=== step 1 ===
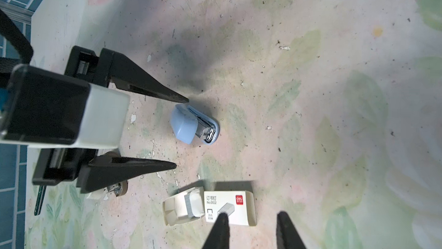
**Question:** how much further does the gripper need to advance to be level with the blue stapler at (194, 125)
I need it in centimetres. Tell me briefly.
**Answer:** Still 12.4 centimeters.

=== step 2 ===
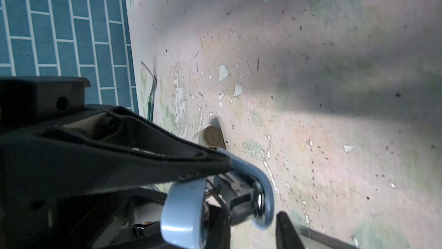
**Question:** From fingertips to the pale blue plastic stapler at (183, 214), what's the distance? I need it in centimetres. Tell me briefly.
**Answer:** 3.0 centimeters.

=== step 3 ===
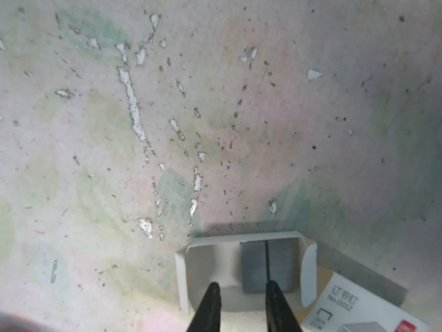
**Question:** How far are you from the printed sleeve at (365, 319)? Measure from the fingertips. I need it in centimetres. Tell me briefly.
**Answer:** Estimated at 6.3 centimeters.

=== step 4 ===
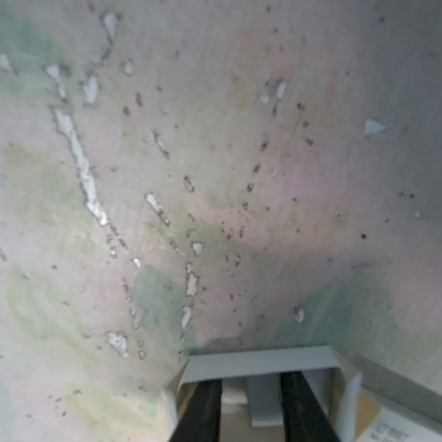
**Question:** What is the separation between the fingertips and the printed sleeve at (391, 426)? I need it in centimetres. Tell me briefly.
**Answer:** The printed sleeve at (391, 426) is 5.3 centimeters away.

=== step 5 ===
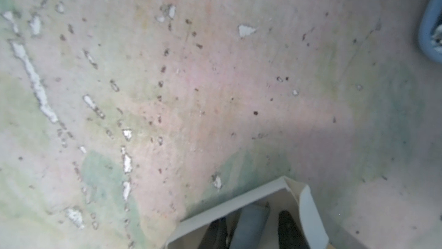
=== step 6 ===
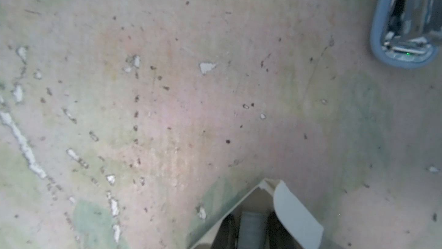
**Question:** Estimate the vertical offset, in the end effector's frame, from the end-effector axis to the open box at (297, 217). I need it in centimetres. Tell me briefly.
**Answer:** Nudge it 0.6 centimeters up.

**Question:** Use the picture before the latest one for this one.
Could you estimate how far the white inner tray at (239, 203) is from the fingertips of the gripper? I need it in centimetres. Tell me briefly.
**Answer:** The white inner tray at (239, 203) is 1.1 centimeters away.

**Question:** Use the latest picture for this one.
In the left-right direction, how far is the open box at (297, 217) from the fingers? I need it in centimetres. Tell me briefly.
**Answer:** Something like 2.2 centimeters to the right.

